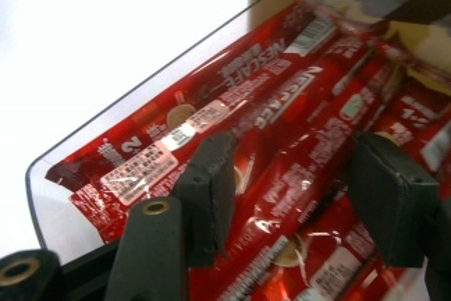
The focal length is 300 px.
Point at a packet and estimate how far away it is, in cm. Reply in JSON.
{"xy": [260, 46], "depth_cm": 14.0}
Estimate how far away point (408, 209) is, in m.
0.068
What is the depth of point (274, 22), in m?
0.141
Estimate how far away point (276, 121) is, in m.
0.121
